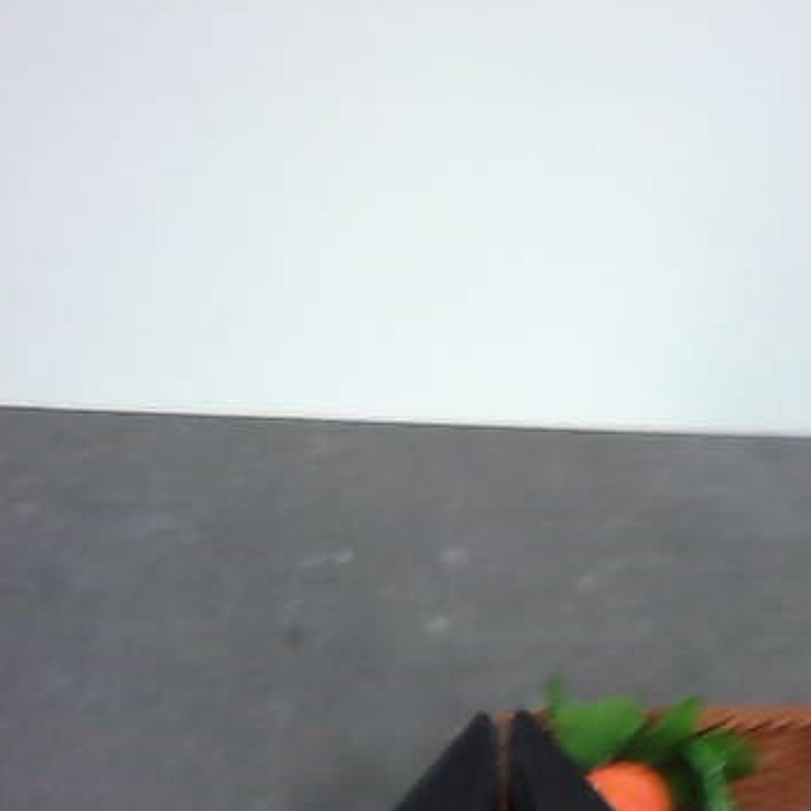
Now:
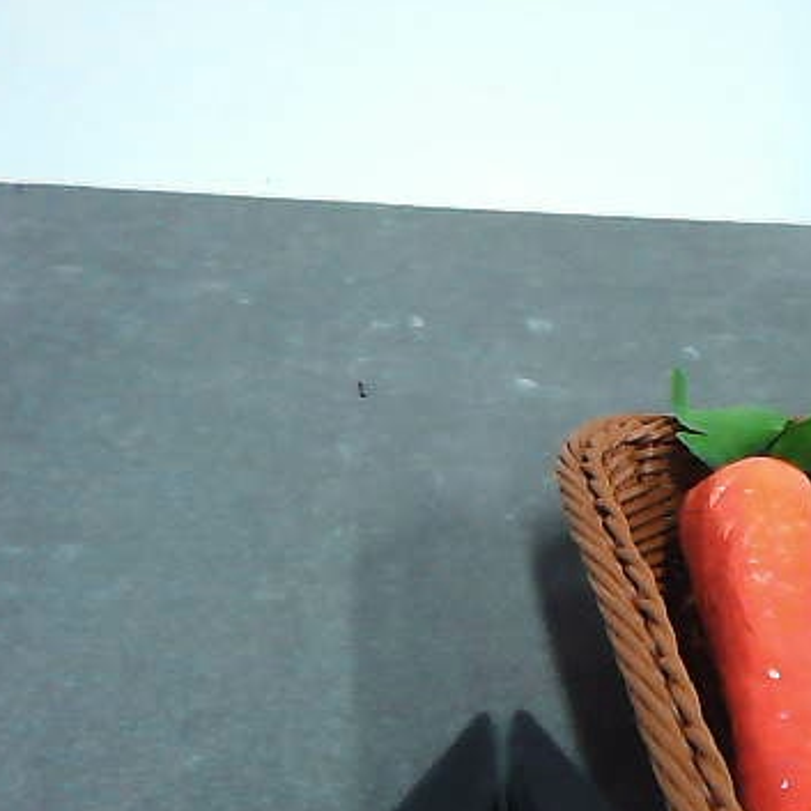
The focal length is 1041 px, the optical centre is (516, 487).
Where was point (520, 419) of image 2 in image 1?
[433, 665]
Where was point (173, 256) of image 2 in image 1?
[124, 488]
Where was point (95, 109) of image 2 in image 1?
[53, 341]
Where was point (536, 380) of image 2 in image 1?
[448, 619]
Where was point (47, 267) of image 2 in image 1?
[8, 506]
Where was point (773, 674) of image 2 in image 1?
out of view
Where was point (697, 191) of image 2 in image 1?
[599, 405]
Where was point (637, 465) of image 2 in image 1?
hidden
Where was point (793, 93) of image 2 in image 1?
[680, 325]
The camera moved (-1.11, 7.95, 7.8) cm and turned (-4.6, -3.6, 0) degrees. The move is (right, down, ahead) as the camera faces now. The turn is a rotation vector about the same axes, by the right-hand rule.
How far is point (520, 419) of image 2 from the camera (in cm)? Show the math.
In image 1: (433, 665)
Lens distortion: small
Corrected for the turn = (433, 665) rotated by (4.6, 3.6, 0) degrees = (499, 580)
Parallax in y = 580 - 419 = 161 px
Pixels from centre = 580 - 487 = 93 px
Depth = (focal length · move down - pixels from centre · move ahead) / parallax = (1041 · 7.95 - 93 · 7.8) / 161 = (8275.95 - 725.4) / 161 = 7550.55 / 161 = 46.9 cm
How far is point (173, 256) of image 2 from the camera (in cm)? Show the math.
In image 1: (124, 488)
Lens distortion: small
Corrected for the turn = (124, 488) rotated by (4.6, 3.6, 0) degrees = (196, 405)
Parallax in y = 405 - 256 = 149 px
Pixels from centre = 405 - 487 = -82 px
Depth = (focal length · move down - pixels from centre · move ahead) / parallax = (1041 · 7.95 - (-82) · 7.8) / 149 = (8275.95 - (-639.6)) / 149 = 8915.55 / 149 = 59.8 cm
